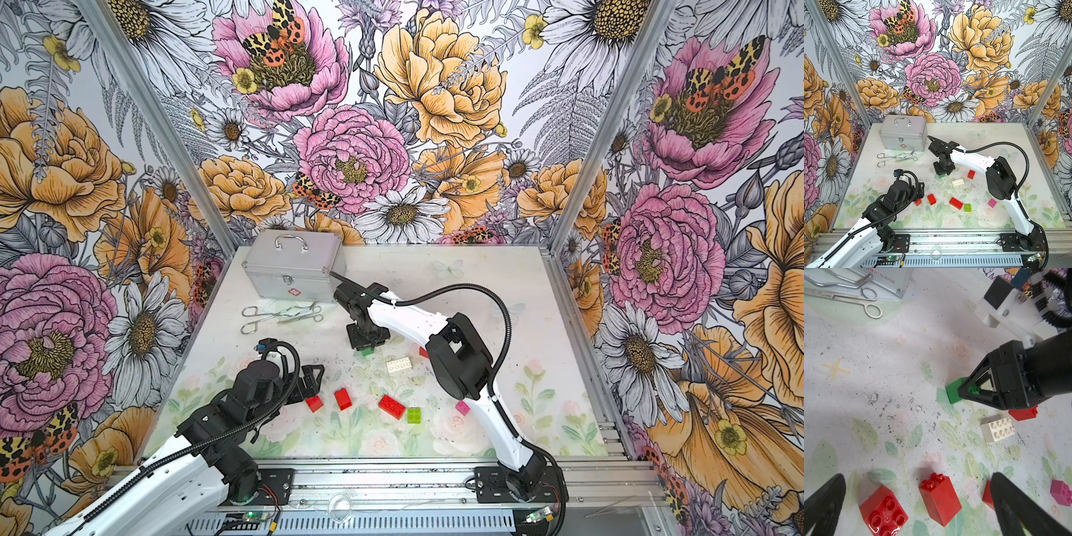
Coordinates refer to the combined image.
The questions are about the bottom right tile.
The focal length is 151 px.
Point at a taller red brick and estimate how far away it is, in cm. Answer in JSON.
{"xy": [940, 499], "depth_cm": 17.8}
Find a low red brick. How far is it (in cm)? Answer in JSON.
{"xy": [882, 511], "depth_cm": 14.4}
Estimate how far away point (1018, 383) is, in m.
0.147
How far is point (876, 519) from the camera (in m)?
0.139
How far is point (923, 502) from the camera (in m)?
0.197
